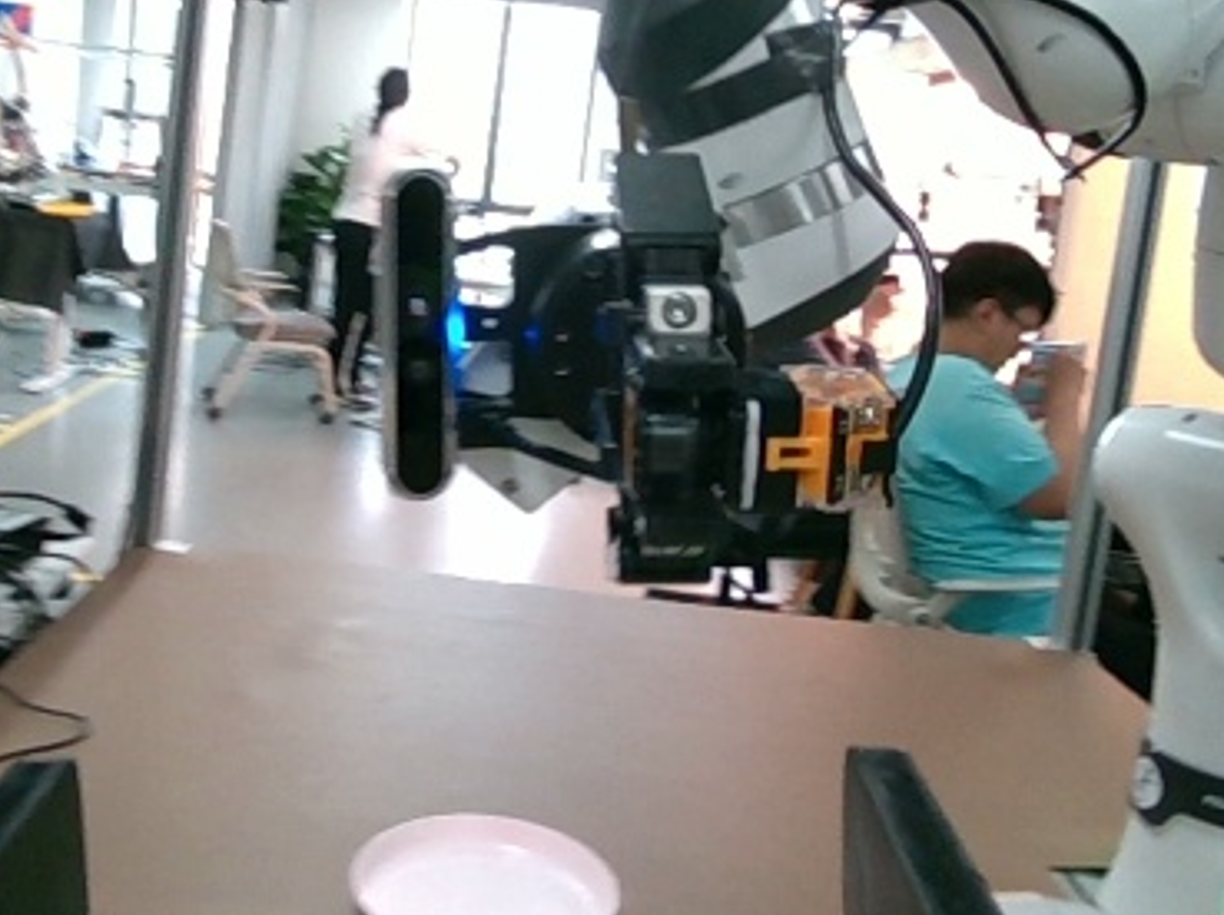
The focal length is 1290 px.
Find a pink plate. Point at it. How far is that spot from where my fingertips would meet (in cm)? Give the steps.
Where the fingertips would meet: pixel (470, 775), depth ≈ 16.4 cm
Pink plate: pixel (479, 896), depth ≈ 90.3 cm
Forward = object depth - fingertip depth = 90.3 - 16.4 = 73.9 cm
Right of the fingertips ≈ -4.0 cm
Down from the fingertips ≈ 36.7 cm
Total distance = sqrt(forward^2 + right^2 + down^2) = sqrt(73.9^2 + (-4.0)^2 + 36.7^2) = 82.6 cm
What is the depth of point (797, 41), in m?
0.56
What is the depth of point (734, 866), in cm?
100.6
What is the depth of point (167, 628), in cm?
135.3
